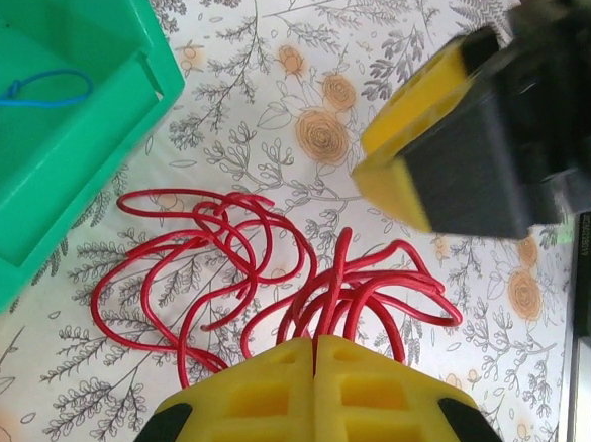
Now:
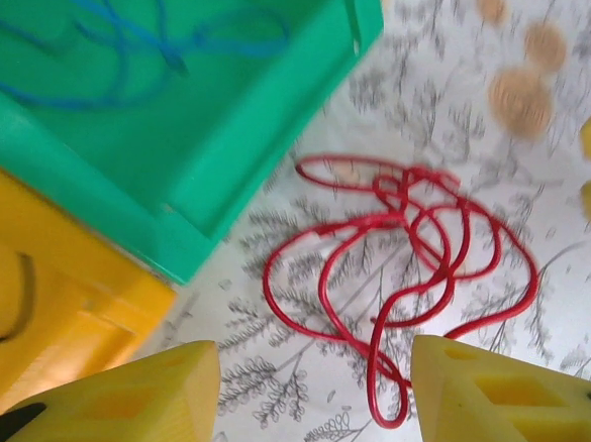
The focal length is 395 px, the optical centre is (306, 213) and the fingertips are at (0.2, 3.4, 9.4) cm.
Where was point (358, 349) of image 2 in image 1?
[192, 356]
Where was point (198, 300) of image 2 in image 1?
[24, 333]
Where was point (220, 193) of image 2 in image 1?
[27, 226]
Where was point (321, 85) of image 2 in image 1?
[126, 129]
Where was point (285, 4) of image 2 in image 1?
[97, 65]
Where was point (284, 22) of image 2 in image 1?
[89, 80]
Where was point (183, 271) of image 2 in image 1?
out of view
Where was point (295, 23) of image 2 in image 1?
[98, 81]
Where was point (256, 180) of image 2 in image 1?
[68, 213]
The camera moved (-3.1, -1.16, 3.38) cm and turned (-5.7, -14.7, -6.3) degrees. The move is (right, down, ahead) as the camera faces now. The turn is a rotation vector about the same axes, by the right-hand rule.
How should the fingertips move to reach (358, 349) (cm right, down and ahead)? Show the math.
Same point in image 1: (192, 356)
Lens distortion: small
Corrected for the turn = (192, 356) rotated by (5.7, 14.7, 6.3) degrees = (286, 301)
Disparity in x = 286 - 358 = -72 px
Pixels from centre = 286 - 306 = -20 px
Depth = (focal length × move right - pixels from centre × move ahead) / disparity = (395 × (-3.1) - (-20) × 3.38) / (-72) = (-1224.5 - (-67.6)) / (-72) = -1156.9 / (-72) = 16.1 cm
Right of the camera = (x - centre x) × depth / focal length = (358 - 306) × 16.1 / 395 = 2.1 cm
Down from the camera = (y - centre y) × depth / focal length = (349 - 213) × 16.1 / 395 = 5.5 cm
Offset = (right, down, depth) - fingertips = (2.1, 5.5, 16.1) - (0.2, 3.4, 9.4) = (1.9, 2.1, 6.7) cm
Would closing now pinch that exact spot? no
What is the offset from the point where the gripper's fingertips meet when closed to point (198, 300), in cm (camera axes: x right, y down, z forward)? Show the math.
Same point in image 1: (24, 333)
Lens distortion: small
Corrected for the turn = (24, 333) rotated by (5.7, 14.7, 6.3) degrees = (152, 257)
Disparity in x = 152 - 198 = -46 px
Pixels from centre = 152 - 306 = -154 px
Depth = (focal length × move right - pixels from centre × move ahead) / disparity = (395 × (-3.1) - (-154) × 3.38) / (-46) = (-1224.5 - (-520.52)) / (-46) = -703.98 / (-46) = 15.3 cm
Right of the camera = (x - centre x) × depth / focal length = (198 - 306) × 15.3 / 395 = -4.2 cm
Down from the camera = (y - centre y) × depth / focal length = (300 - 213) × 15.3 / 395 = 3.4 cm
Offset = (right, down, depth) - fingertips = (-4.2, 3.4, 15.3) - (0.2, 3.4, 9.4) = (-4.4, 0.0, 5.9) cm
Would closing now pinch that exact spot? no
